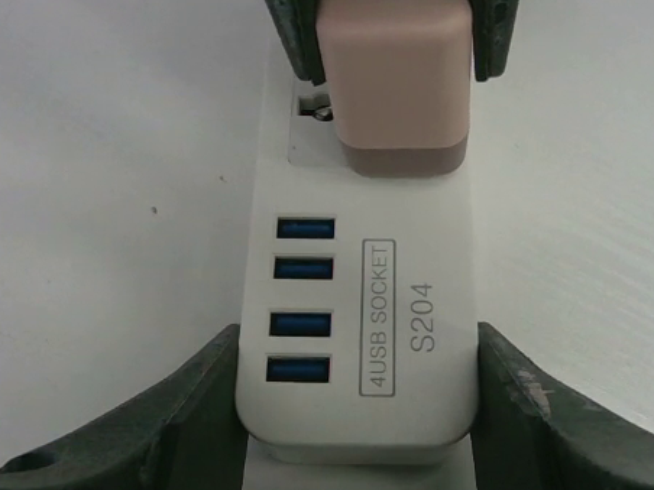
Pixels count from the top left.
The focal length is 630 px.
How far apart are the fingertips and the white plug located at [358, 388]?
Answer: About 1.1 in from the white plug located at [358, 388].
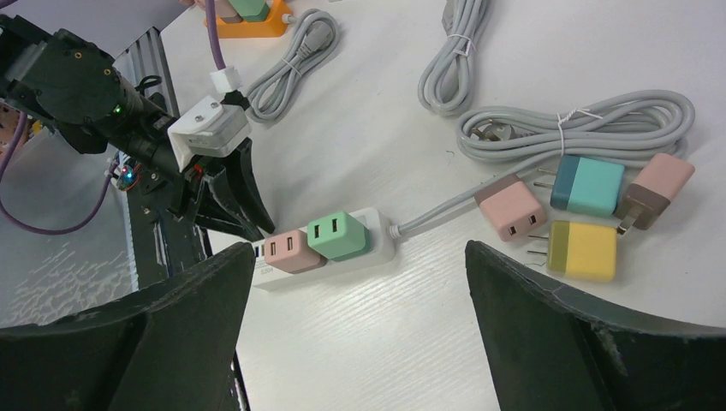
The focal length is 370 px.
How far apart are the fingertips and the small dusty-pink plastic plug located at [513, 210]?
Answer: About 7.9 in from the small dusty-pink plastic plug located at [513, 210].
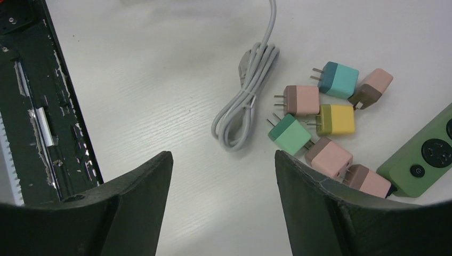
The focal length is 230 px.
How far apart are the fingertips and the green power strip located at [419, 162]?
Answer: About 11.2 in from the green power strip located at [419, 162].
